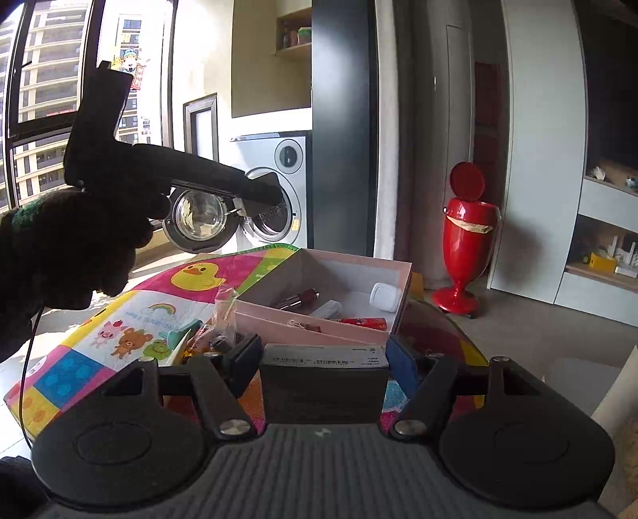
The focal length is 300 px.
Operator: how far away is the dark lipstick @ (299, 300) from the teal toy @ (182, 333)
Report lengths in cm. A rough figure will do. Digits only.
Robot: 18
Operator: how far away is the open pink box @ (319, 331) from the colourful play mat @ (132, 319)
Report lengths in cm. A rough figure will do. Digits only.
Robot: 32
Operator: how far away is the white case @ (385, 296) from the point at (270, 309)
Report lengths in cm. A rough figure will do. Digits only.
Robot: 18
Operator: how far away is the point at (314, 100) from the point at (294, 77)
Report lengths in cm. A rough figure will do. Digits only.
Robot: 86
Operator: how far away is the point at (356, 69) from the point at (363, 396)
Report lengths in cm. A rough figure will do. Digits only.
Robot: 137
Operator: how far away is the point at (335, 292) from the point at (190, 40)
Report lengths in cm. A rough figure will do. Digits only.
Robot: 231
